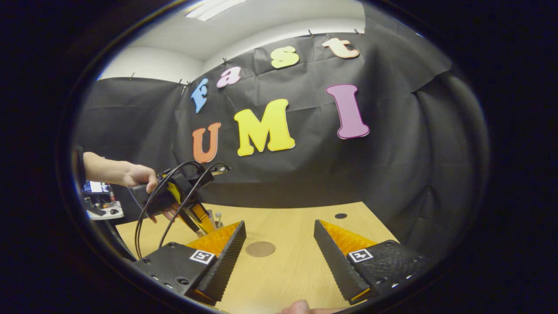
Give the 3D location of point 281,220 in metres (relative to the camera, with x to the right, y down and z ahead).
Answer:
(0.006, 0.291, 0.558)

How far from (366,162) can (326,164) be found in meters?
0.191

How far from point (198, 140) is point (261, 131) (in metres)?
0.590

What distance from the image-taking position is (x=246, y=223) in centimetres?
55.3

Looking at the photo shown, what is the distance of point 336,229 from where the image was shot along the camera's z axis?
0.367ft

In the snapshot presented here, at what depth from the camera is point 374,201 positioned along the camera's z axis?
530 millimetres

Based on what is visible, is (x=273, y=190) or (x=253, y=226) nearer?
(x=253, y=226)

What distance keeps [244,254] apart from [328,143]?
0.581 meters

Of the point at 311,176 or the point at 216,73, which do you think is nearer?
the point at 311,176

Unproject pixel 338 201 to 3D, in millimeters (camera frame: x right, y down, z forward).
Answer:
(281, 221, 608)

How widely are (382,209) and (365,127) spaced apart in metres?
0.451

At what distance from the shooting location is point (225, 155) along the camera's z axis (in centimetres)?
82.3

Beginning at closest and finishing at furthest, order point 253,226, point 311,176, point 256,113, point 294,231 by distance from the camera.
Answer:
point 294,231 < point 253,226 < point 311,176 < point 256,113

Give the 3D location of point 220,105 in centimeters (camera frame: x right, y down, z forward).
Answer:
(-44.3, -46.7, 89.0)

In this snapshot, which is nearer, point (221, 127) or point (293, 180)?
point (293, 180)

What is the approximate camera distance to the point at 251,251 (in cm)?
33.5

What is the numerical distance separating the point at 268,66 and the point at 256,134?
0.574 meters

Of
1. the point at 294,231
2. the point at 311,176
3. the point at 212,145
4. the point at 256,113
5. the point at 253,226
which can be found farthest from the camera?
the point at 212,145

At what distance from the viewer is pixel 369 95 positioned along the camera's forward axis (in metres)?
0.502

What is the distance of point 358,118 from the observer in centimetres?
52.7

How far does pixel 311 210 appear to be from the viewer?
2.035ft

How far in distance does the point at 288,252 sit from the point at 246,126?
0.735m

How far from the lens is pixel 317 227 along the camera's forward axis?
13.7 cm
